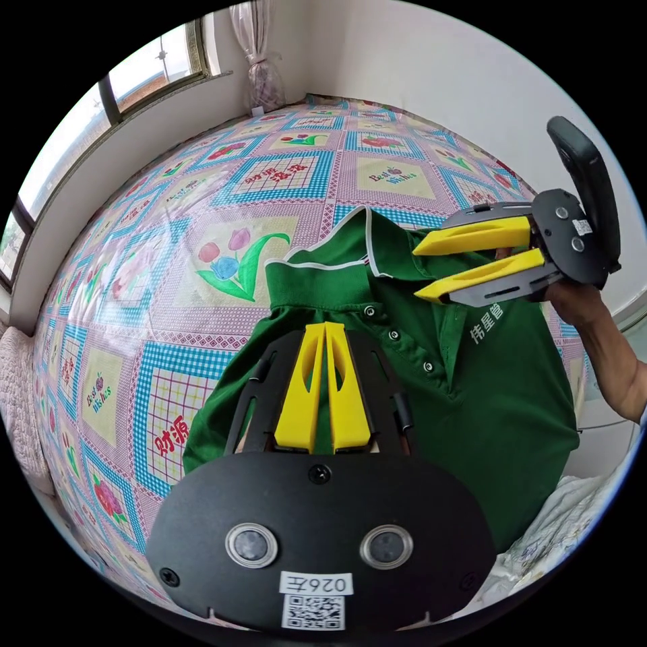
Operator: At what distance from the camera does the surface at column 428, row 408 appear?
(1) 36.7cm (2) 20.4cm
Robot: (2)
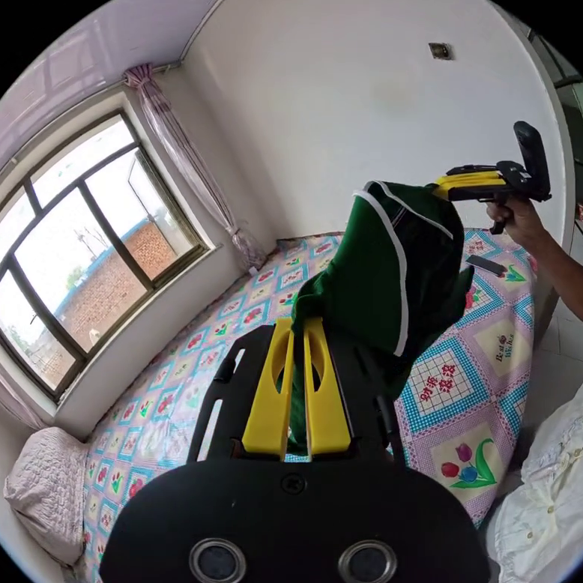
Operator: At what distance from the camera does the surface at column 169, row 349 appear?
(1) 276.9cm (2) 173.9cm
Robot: (2)
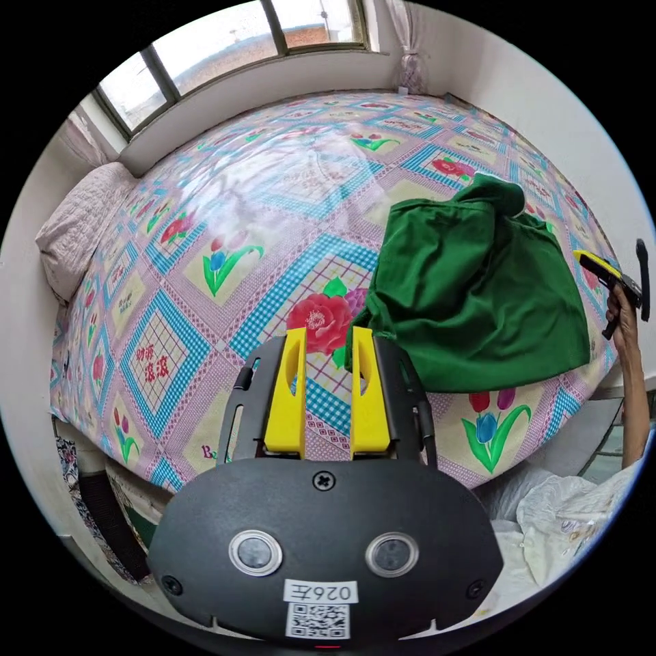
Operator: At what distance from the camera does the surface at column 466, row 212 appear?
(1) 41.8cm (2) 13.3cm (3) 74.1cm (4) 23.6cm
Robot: (4)
